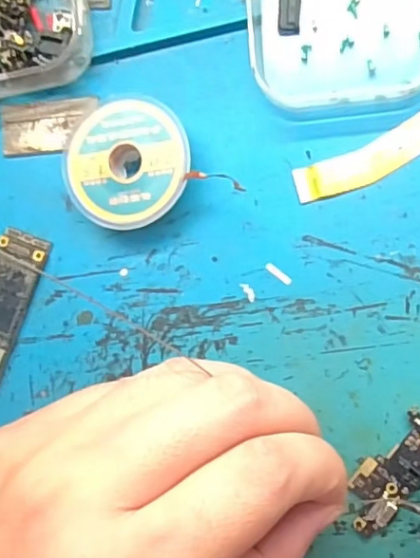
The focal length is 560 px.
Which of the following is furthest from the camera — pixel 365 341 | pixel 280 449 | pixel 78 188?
pixel 78 188

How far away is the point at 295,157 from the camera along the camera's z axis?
201 mm

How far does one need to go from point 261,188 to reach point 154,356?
0.072 metres

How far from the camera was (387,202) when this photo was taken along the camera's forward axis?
0.627 ft

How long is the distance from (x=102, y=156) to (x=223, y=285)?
0.061 meters

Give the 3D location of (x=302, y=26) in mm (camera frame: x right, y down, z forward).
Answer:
(33, -86, 201)

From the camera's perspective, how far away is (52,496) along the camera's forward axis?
0.127 meters

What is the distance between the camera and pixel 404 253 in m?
0.187

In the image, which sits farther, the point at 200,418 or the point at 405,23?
the point at 405,23

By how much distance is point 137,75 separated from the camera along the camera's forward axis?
8.67 inches

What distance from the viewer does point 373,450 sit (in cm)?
17.9

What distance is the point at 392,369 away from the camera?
0.598 ft

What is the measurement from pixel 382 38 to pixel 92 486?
17.1 centimetres

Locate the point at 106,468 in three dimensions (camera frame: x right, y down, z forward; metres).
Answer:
(-0.024, 0.044, 0.129)

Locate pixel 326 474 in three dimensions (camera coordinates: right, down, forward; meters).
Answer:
(0.031, 0.052, 0.141)

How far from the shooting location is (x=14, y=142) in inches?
8.94

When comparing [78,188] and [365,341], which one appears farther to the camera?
[78,188]

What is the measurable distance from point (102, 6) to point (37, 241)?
0.089m

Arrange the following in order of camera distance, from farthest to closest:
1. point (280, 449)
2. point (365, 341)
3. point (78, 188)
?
1. point (78, 188)
2. point (365, 341)
3. point (280, 449)

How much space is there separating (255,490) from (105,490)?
0.112 ft

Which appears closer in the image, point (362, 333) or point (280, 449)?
point (280, 449)

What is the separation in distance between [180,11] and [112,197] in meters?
0.074

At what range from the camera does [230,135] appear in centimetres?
20.7
